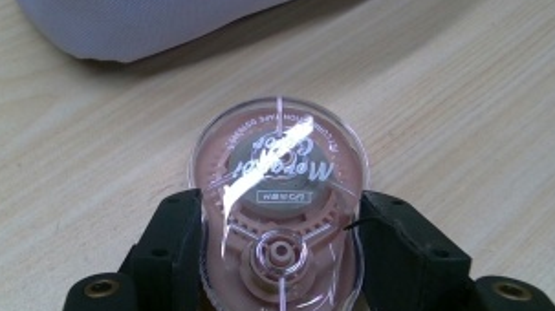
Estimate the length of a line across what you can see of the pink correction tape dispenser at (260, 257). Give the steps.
True span ≈ 3.6 cm
Edges: (206, 255), (360, 263)
Apparent span = √((360 - 206)² + (263 - 255)²) = 154 px
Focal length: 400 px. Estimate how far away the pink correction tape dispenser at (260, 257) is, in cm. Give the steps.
Depth = focal length · true span / apparent span = 400 · 3.6 / 154 = 9.4 cm
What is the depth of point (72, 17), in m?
0.124
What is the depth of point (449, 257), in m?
0.070
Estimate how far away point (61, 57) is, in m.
0.155
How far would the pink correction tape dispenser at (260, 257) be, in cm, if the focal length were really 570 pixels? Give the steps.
Depth = focal length · true span / apparent span = 570 · 3.6 / 154 = 13.3 cm
